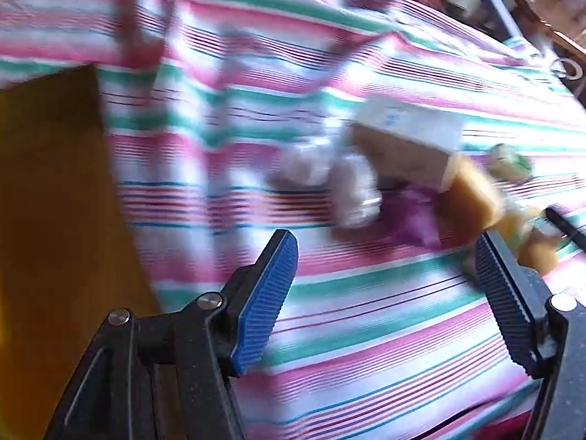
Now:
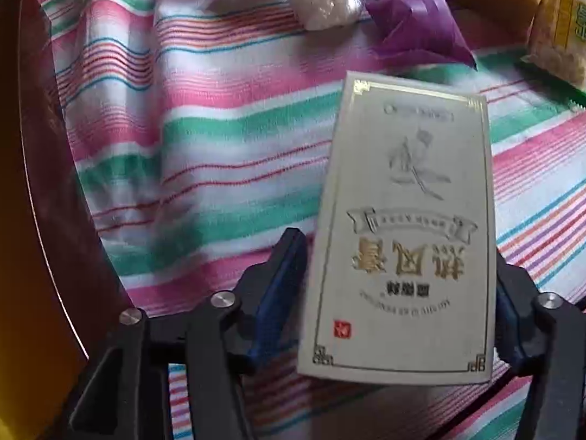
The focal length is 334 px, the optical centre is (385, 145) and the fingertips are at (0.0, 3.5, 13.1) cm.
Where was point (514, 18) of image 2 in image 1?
[469, 230]
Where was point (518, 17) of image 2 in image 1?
[471, 231]
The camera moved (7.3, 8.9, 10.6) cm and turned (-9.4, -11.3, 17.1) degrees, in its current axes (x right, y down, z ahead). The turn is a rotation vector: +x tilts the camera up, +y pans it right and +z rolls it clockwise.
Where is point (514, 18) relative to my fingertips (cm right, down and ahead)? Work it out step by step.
Same point in image 1: (469, 230)
Lens distortion: too large to triangulate
Depth by eye ≈ 22.0 cm
Right of the camera ≈ 9.5 cm
Down from the camera ≈ -9.4 cm
From the fingertips = (right, down, depth) - fingertips = (9.5, -9.4, 22.0) - (0.0, 3.5, 13.1) = (9.5, -12.9, 8.9) cm
If I closed now, would that point be between the fingertips? no
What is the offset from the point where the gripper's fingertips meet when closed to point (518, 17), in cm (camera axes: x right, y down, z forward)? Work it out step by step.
Same point in image 1: (471, 231)
Lens distortion: too large to triangulate
Depth by eye ≈ 21.8 cm
Right of the camera ≈ 9.7 cm
Down from the camera ≈ -9.3 cm
From the fingertips = (right, down, depth) - fingertips = (9.7, -9.3, 21.8) - (0.0, 3.5, 13.1) = (9.7, -12.8, 8.7) cm
If I closed now, would that point be between the fingertips? no
